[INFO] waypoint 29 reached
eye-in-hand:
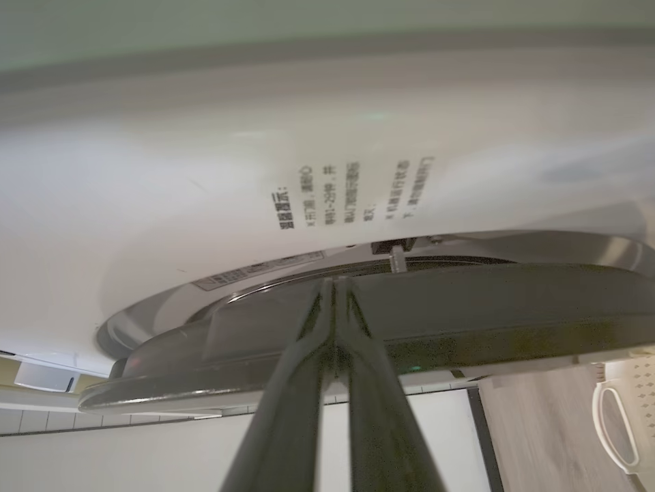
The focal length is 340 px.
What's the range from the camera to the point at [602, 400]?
~407 millimeters.
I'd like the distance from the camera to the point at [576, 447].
~642 millimeters.
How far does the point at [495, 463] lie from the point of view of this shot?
~1007 millimeters.
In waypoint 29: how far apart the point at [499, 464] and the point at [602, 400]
~771 millimeters.
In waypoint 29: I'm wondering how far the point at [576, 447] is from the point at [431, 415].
~536 millimeters.
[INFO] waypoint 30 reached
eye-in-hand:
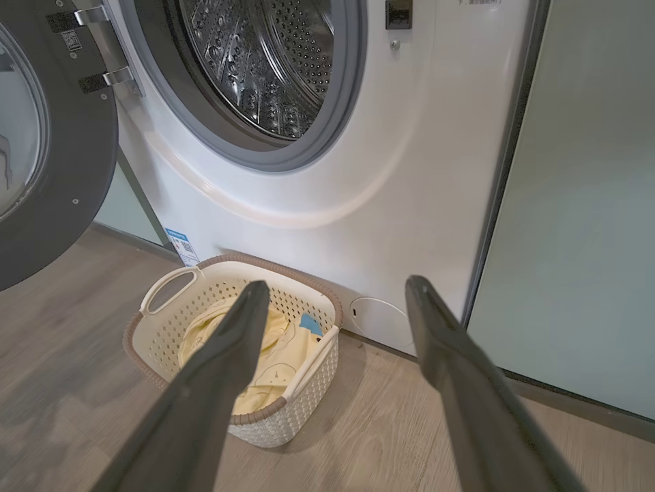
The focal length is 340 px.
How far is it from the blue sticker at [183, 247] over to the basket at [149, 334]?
~245 millimeters.
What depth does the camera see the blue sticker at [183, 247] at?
~706 millimeters.
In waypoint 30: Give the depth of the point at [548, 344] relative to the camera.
~365 millimeters.
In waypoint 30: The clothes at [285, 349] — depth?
~497 millimeters.
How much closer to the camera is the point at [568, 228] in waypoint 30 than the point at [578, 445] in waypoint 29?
366 millimeters.
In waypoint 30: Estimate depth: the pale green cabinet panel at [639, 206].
~236 millimeters.
